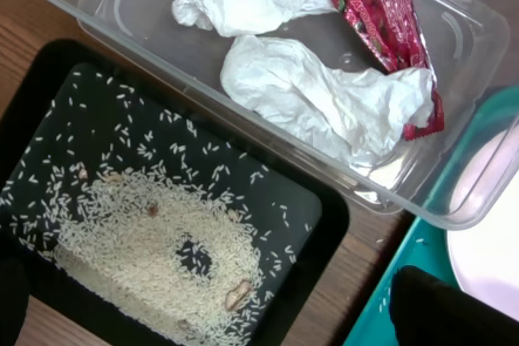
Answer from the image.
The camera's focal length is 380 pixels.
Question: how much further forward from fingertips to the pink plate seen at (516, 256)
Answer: about 16.4 centimetres

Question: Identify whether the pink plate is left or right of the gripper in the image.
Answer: right

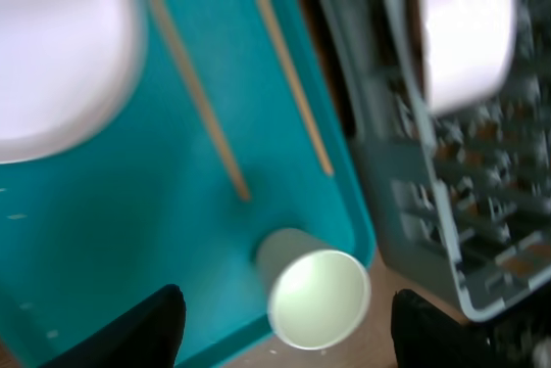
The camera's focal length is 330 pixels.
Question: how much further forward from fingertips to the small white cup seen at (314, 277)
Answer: about 11.3 centimetres

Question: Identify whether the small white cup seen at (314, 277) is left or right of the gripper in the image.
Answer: right

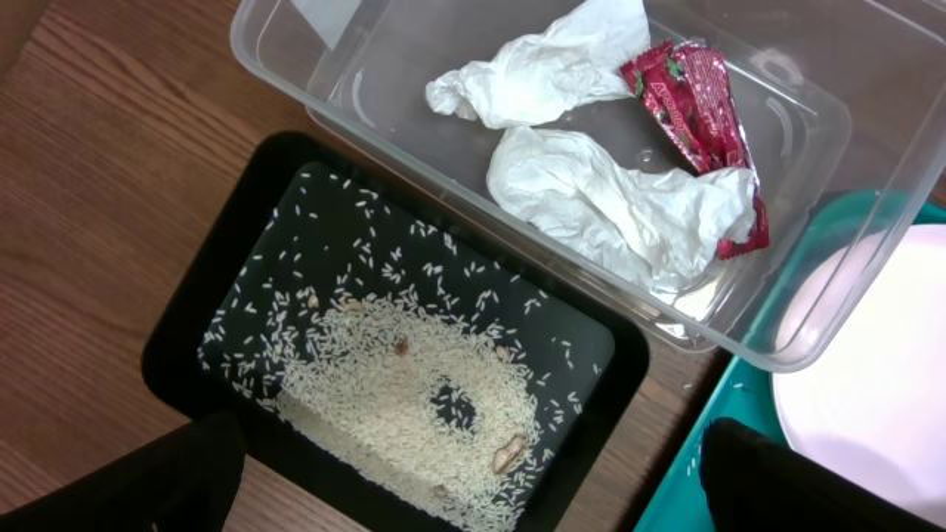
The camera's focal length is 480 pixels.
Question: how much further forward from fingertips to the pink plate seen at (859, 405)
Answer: about 16.4 centimetres

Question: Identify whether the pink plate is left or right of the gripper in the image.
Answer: right

